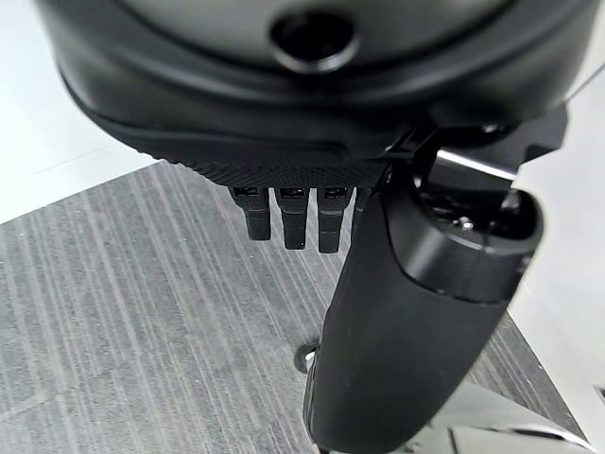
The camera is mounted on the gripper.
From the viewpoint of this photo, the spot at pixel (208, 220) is 0.629 m away.
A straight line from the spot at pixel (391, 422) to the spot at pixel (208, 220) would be 0.612 m long.
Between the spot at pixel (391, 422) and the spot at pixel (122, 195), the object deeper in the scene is the spot at pixel (122, 195).
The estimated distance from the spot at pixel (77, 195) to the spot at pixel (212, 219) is 0.301 m.
